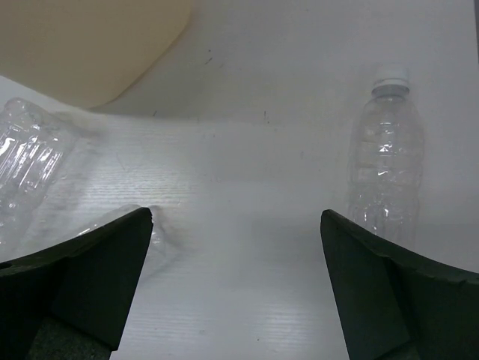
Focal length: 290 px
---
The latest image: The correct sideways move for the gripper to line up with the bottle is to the right.
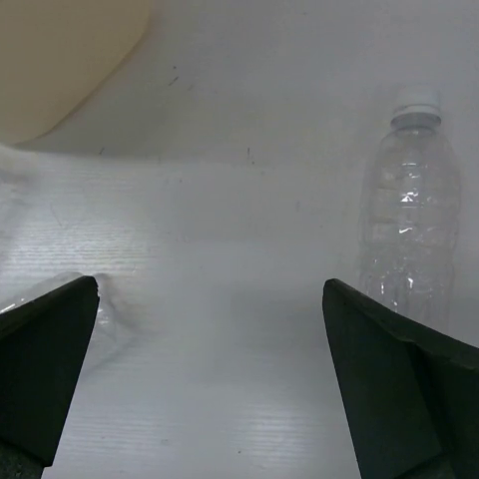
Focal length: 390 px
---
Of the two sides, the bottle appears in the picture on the right.
